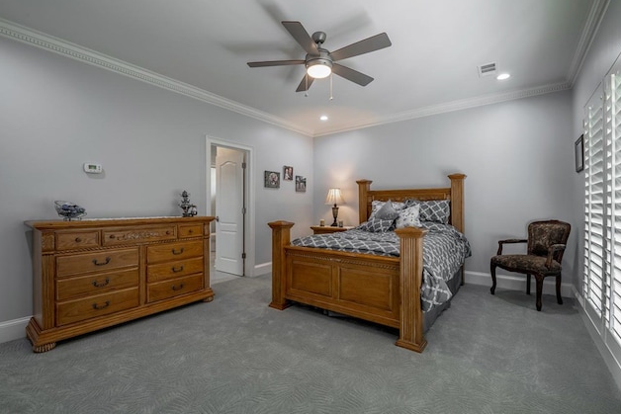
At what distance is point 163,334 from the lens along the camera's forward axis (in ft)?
8.29

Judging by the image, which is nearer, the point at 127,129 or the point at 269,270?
the point at 127,129

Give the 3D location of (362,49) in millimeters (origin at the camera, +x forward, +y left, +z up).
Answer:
(2276, -414, 1256)

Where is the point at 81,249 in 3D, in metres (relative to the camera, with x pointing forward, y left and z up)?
(2.44, 1.97, -0.37)

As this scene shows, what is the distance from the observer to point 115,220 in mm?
2599

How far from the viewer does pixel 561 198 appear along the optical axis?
3587 millimetres

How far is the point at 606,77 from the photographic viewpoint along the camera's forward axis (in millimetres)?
2073

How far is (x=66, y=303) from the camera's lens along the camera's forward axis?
236 centimetres

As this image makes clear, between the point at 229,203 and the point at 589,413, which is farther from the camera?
the point at 229,203

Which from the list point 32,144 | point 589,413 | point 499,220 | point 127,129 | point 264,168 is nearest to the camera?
point 589,413

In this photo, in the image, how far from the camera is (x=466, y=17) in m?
2.30

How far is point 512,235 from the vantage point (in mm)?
3865

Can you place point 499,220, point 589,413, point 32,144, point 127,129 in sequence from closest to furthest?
point 589,413
point 32,144
point 127,129
point 499,220

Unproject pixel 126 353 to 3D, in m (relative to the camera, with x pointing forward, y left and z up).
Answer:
(2.20, 1.43, -1.13)

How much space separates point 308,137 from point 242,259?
2.69 meters

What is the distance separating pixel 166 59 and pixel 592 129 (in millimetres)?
4081

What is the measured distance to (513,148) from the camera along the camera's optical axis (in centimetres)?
385

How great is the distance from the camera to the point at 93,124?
9.48 ft

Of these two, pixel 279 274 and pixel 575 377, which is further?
pixel 279 274

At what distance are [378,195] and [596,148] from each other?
2.78 meters

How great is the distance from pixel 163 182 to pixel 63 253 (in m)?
1.34

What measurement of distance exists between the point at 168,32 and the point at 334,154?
350cm

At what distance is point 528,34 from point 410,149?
2.22 m
